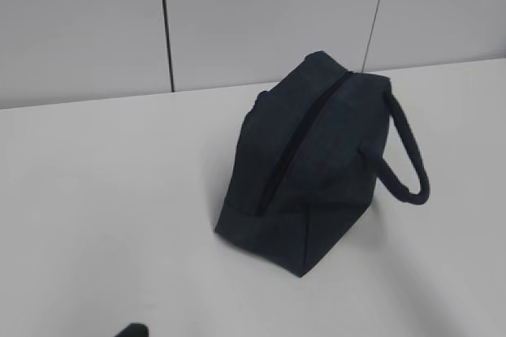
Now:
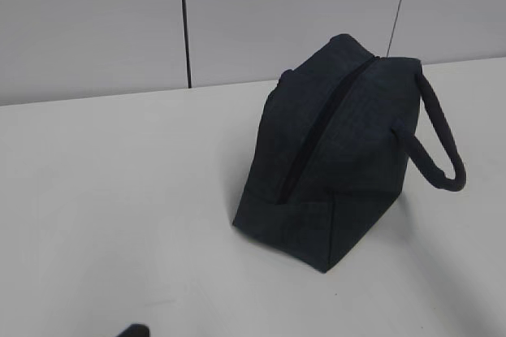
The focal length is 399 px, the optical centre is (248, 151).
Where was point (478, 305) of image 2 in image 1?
[439, 305]
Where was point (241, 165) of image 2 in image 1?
[223, 172]
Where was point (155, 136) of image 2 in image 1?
[139, 144]
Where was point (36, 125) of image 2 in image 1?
[22, 133]
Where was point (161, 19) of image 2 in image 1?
[143, 26]
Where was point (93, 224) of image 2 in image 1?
[81, 234]
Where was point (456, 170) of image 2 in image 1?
[421, 185]
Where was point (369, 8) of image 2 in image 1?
[347, 12]
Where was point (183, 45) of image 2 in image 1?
[166, 51]
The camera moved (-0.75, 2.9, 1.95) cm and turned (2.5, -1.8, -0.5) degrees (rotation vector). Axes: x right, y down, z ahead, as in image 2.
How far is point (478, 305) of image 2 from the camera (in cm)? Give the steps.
In image 1: (439, 305)
Lens distortion: small
Without the rotation = (439, 305) rotated by (-2.5, 1.8, 0.5) degrees = (457, 330)
Parallax in y = 330 - 305 = 25 px
Pixels from centre = 330 - 151 = 179 px
Depth = (focal length * move down - pixels from centre * move ahead) / parallax = (399 * 2.9 - 179 * 1.95) / 25 = (1157.1 - 349.05) / 25 = 808.05 / 25 = 32.3 cm
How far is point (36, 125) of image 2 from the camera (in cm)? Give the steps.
In image 1: (22, 133)
Lens distortion: small
Without the rotation = (22, 133) rotated by (-2.5, 1.8, 0.5) degrees = (39, 149)
Parallax in y = 149 - 125 = 24 px
Pixels from centre = 149 - 151 = -2 px
Depth = (focal length * move down - pixels from centre * move ahead) / parallax = (399 * 2.9 - (-2) * 1.95) / 24 = (1157.1 - (-3.9)) / 24 = 1161 / 24 = 48.4 cm
